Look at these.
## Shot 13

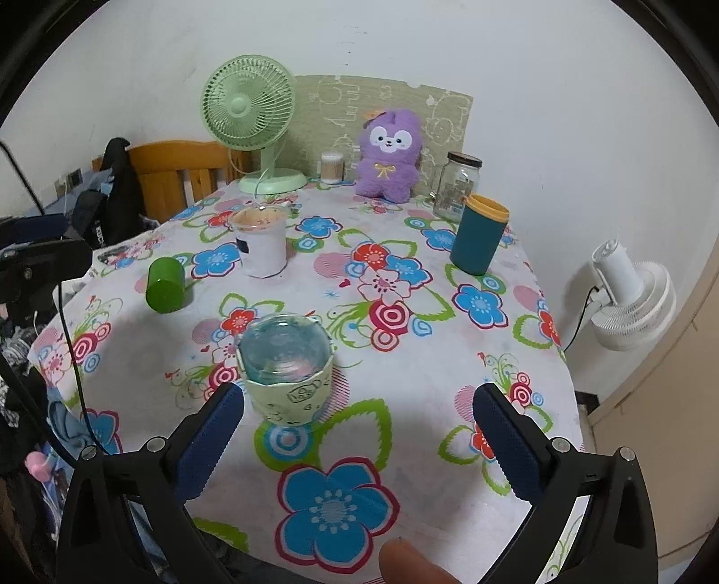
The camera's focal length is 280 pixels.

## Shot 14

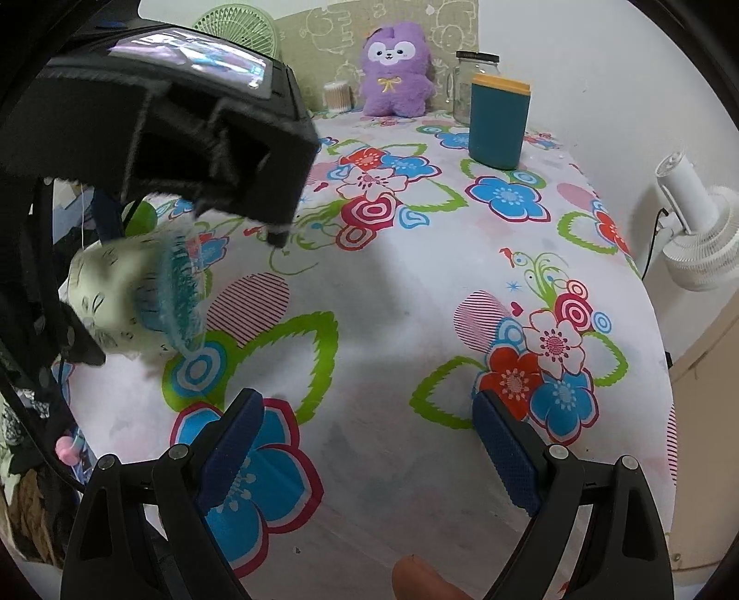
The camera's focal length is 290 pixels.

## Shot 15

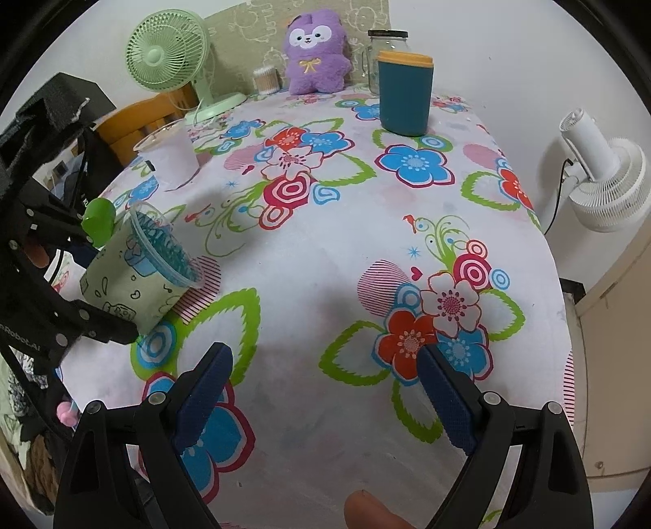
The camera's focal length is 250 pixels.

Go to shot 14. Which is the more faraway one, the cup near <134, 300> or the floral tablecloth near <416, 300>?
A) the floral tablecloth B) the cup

A)

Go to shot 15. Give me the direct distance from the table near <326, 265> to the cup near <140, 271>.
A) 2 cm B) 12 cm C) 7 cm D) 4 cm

B)

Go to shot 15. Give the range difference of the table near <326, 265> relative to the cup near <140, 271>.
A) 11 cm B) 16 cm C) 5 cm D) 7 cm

C)

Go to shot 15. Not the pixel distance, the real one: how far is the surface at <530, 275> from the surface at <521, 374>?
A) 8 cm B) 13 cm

A)

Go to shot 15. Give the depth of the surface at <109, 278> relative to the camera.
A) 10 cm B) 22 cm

A)

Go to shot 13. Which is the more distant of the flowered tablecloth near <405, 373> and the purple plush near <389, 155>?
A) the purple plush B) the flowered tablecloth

A)

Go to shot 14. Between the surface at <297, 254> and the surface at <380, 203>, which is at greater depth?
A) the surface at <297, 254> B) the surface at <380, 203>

B)

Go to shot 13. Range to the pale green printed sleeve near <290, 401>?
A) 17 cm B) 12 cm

A)

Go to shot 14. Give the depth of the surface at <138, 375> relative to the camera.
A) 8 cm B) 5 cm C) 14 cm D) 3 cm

C)

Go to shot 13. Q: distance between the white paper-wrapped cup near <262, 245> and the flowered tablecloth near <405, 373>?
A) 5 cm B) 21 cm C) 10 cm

B)

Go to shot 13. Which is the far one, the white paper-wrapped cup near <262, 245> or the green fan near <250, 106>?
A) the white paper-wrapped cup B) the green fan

B)

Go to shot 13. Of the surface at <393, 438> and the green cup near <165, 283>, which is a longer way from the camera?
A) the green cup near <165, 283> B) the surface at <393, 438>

A)

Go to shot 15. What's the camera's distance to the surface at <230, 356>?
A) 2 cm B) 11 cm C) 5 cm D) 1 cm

B)

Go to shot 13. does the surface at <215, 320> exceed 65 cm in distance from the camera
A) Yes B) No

B)

